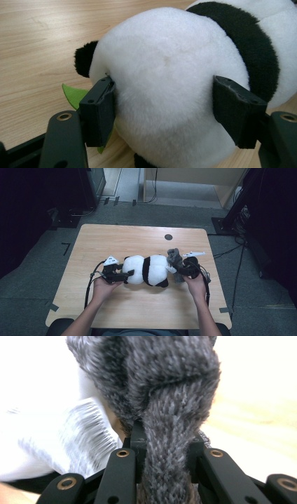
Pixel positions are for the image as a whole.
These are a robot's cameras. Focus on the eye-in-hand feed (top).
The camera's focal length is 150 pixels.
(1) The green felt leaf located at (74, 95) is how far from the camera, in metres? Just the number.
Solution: 0.159
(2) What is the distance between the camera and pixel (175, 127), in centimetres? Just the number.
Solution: 8.4
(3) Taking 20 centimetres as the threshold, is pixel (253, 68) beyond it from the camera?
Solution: no
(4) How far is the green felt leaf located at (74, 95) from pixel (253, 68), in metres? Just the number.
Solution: 0.160
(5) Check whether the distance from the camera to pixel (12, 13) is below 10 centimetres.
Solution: no
